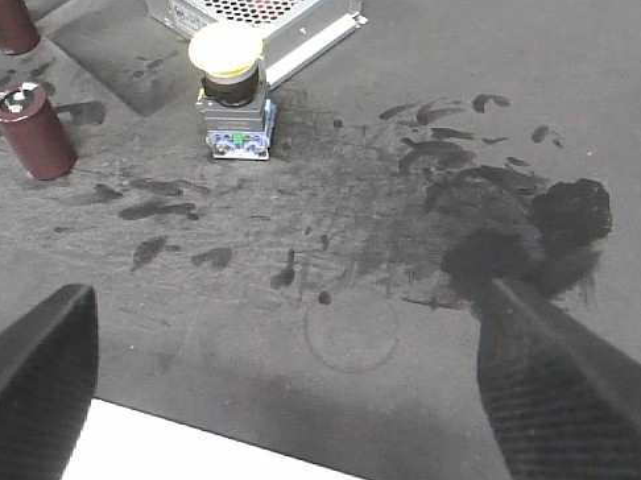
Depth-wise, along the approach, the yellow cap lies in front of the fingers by 231 mm.
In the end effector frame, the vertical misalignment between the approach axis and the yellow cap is 7 mm up.
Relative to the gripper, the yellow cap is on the left.
